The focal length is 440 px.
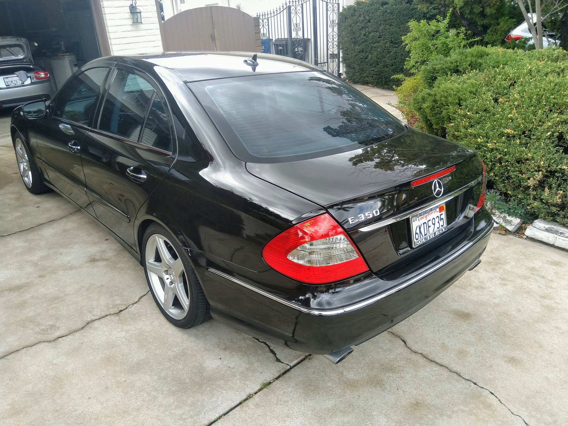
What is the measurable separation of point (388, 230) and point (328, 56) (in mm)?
10838

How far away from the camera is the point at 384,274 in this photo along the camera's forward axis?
2043mm

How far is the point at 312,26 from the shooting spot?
1279 centimetres

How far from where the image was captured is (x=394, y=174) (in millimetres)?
2104

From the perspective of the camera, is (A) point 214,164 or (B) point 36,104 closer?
(A) point 214,164

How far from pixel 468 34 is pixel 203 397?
890cm

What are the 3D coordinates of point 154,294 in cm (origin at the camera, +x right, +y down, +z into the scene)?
(-85, 54, 289)

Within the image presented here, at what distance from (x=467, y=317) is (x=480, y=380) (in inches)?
22.5

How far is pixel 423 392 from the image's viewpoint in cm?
230

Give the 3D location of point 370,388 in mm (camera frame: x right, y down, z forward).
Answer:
(462, 933, 2340)

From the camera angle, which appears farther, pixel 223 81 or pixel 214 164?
pixel 223 81

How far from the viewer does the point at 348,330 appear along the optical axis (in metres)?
1.93

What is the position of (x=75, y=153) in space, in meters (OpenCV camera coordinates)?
(-1.58, -0.45, 3.34)

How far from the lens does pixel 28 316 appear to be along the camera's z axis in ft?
9.48

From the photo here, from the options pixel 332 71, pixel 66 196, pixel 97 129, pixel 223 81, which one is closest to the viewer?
pixel 223 81

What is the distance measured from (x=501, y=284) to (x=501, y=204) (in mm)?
1125

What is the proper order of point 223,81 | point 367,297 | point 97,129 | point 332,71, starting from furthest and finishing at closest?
1. point 332,71
2. point 97,129
3. point 223,81
4. point 367,297

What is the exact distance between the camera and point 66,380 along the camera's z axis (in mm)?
2373

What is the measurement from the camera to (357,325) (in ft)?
6.37

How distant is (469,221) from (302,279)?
1.23m

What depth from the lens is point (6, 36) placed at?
30.8 ft

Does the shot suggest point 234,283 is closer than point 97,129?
Yes

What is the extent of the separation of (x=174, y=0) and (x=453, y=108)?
18198 millimetres
